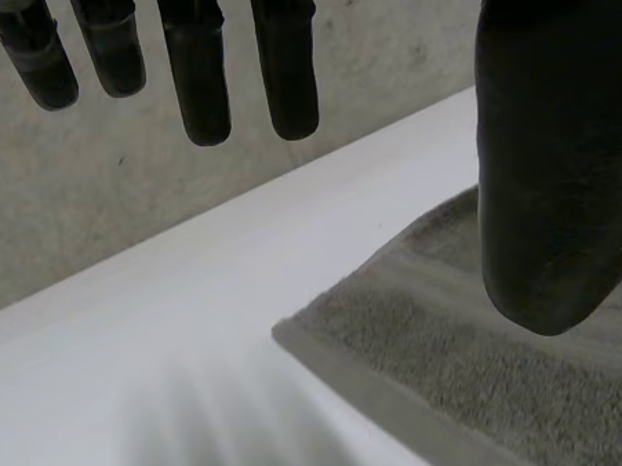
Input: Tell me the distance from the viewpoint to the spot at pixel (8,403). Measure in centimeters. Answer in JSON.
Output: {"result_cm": 41.0}
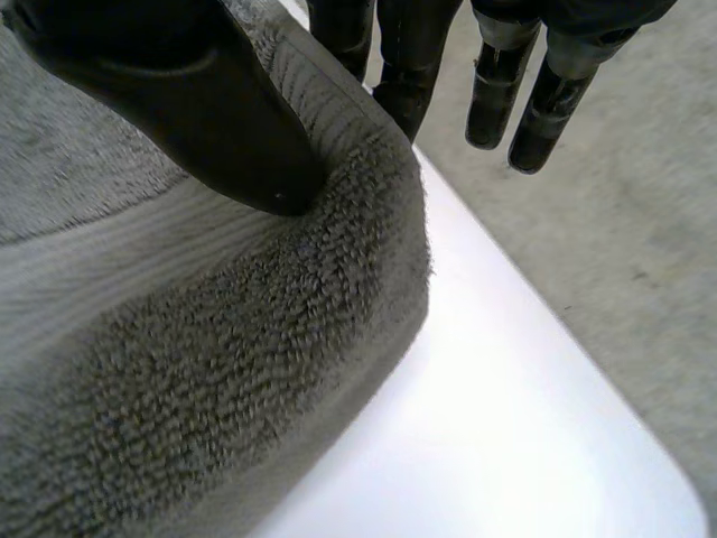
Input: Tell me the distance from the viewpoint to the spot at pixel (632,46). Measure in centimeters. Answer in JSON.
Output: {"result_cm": 47.9}
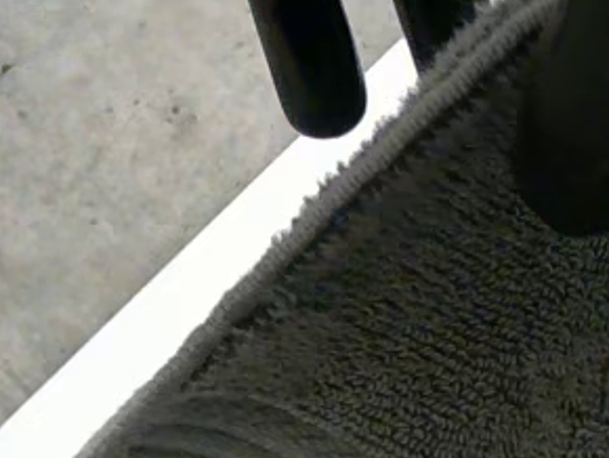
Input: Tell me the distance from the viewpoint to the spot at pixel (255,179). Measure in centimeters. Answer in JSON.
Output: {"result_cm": 63.5}
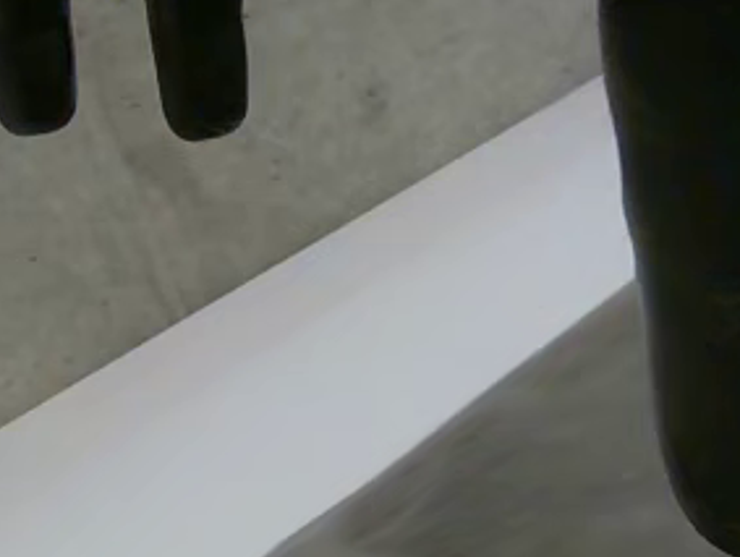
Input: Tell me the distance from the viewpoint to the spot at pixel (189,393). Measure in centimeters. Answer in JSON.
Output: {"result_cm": 57.7}
